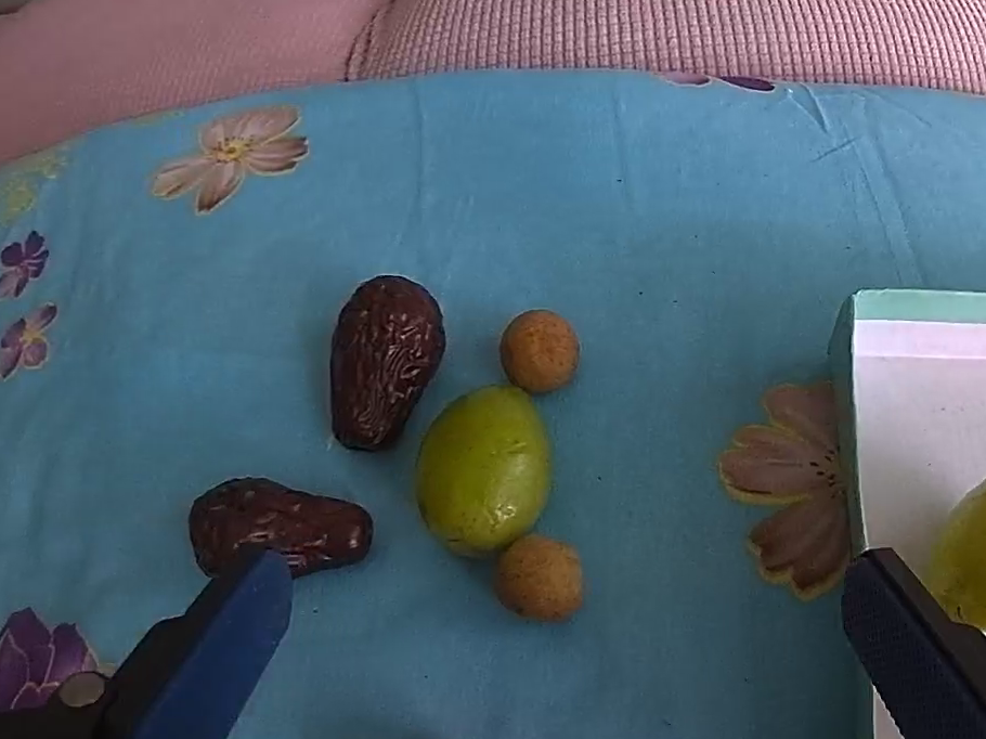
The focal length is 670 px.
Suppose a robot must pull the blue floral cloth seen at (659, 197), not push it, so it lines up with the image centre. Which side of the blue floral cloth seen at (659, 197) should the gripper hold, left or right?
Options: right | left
left
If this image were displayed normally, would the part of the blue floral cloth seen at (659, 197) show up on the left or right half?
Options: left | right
right
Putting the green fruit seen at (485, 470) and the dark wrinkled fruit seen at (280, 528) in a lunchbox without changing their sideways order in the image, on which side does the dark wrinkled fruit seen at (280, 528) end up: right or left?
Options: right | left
left
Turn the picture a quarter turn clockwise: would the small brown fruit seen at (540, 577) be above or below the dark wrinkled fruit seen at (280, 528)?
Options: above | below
below
